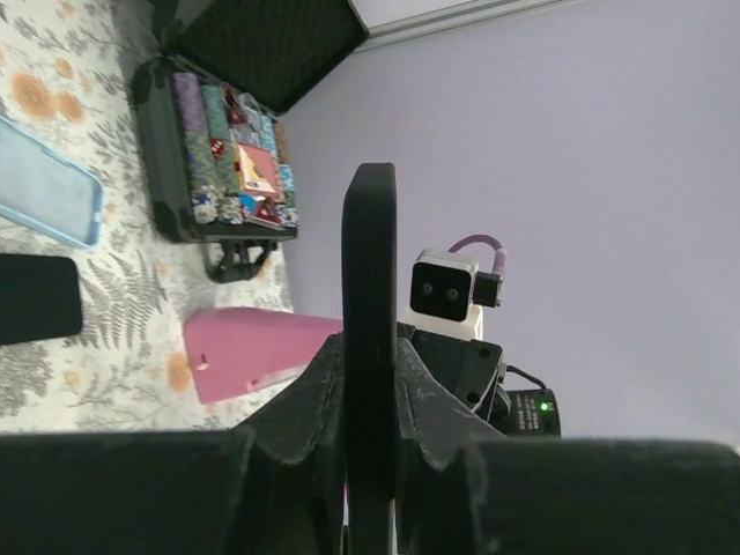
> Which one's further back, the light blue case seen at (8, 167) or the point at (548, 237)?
the point at (548, 237)
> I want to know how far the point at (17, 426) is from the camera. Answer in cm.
38.3 centimeters
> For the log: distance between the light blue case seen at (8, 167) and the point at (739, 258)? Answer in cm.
96.8 centimeters
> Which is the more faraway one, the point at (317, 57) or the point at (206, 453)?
the point at (317, 57)
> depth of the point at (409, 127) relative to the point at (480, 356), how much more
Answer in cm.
59.2 centimeters
